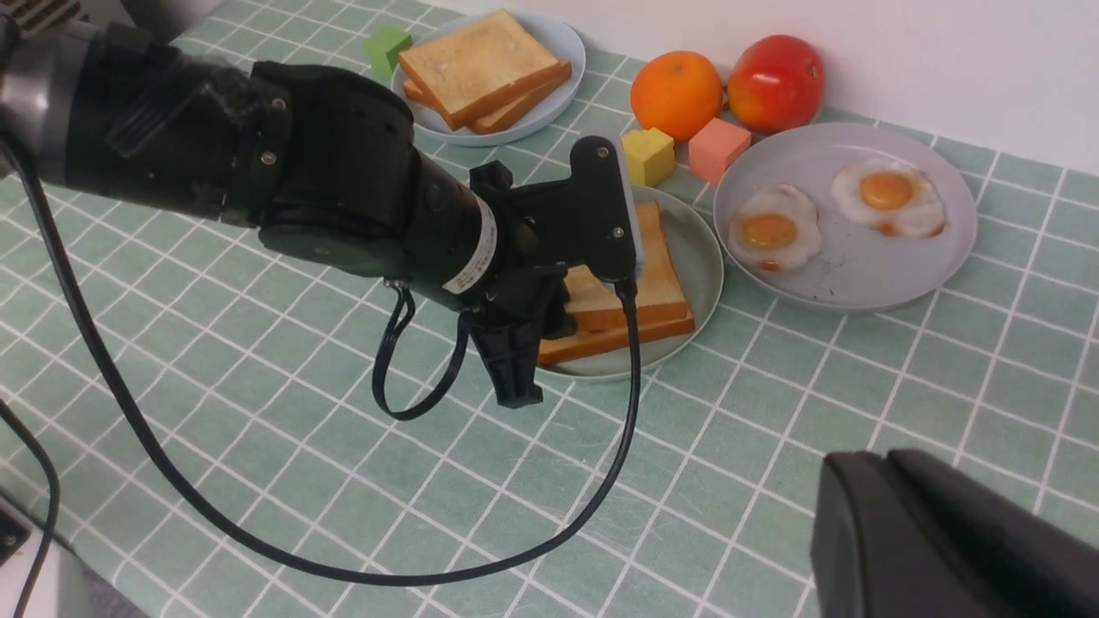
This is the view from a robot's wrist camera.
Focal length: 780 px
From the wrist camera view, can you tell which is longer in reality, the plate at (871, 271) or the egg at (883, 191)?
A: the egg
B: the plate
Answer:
B: the plate
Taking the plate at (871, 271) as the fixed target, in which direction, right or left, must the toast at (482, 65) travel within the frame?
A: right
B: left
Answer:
A: right
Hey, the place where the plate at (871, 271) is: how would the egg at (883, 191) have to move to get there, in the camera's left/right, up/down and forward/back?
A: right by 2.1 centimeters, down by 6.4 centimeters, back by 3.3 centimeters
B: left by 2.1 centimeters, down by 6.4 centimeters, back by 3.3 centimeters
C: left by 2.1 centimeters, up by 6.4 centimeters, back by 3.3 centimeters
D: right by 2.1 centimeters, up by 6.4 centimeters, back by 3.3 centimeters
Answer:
B: left by 2.1 centimeters, down by 6.4 centimeters, back by 3.3 centimeters
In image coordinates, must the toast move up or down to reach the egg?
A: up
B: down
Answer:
B: down
